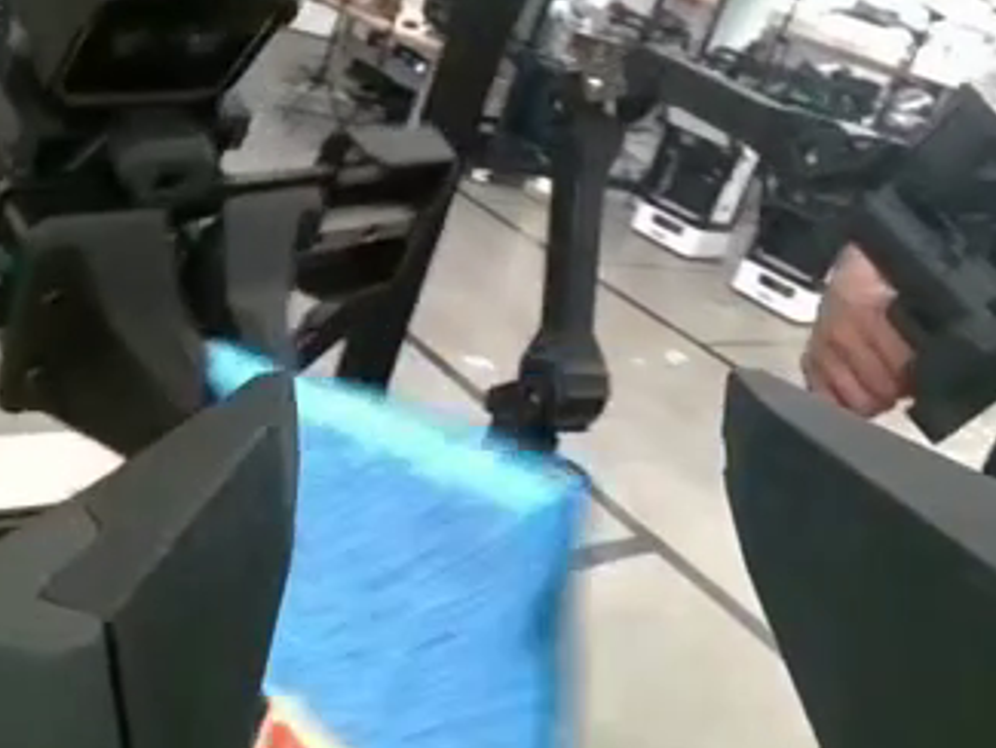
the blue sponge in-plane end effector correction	left 11 millimeters, down 58 millimeters
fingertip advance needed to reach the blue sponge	35 millimeters
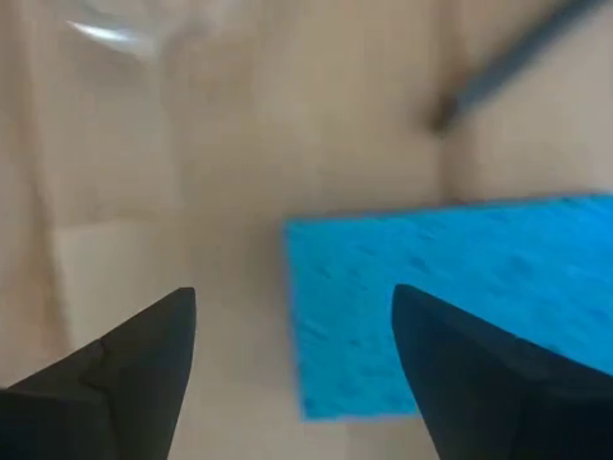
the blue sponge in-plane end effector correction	right 72 millimeters, up 5 millimeters
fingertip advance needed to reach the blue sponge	15 millimeters
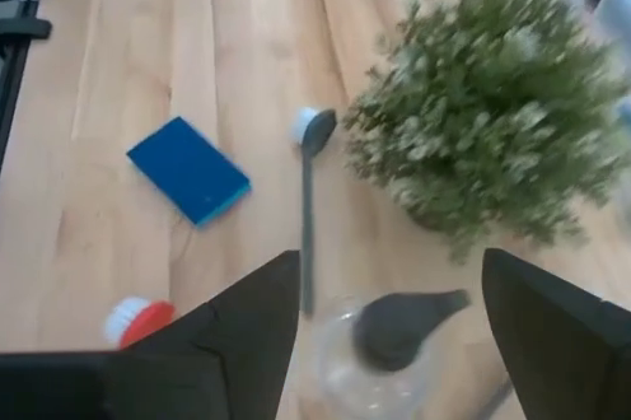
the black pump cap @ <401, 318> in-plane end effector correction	right 6 millimeters, down 44 millimeters
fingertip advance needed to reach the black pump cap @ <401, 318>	35 millimeters
